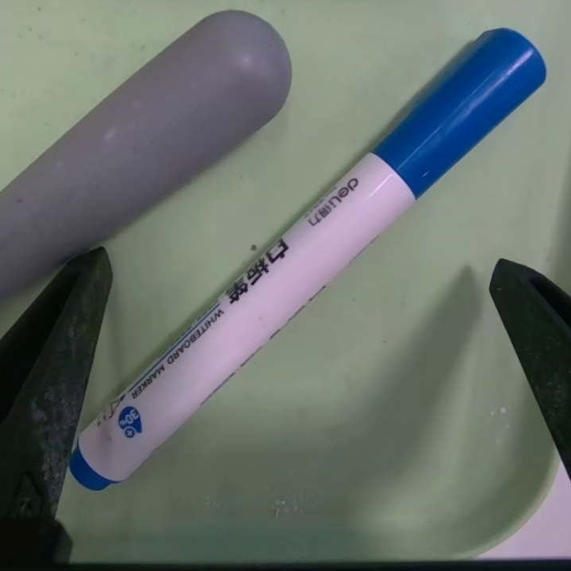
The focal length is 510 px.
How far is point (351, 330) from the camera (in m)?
0.137
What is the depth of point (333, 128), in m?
0.122
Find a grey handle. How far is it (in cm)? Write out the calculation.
Position in the image: (205, 93)
Edge pixels: (83, 118), (151, 205)
Size in pixels = sqrt((151 - 83)^2 + (205 - 118)^2) = 110 px
Actual size ≈ 2.2 cm
Distance from the camera = focal length * actual size / size in pixels = 510 * 2.2 / 110 = 10.2 cm
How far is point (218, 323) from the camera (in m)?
0.121
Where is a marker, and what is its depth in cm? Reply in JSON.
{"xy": [494, 76], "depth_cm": 10.8}
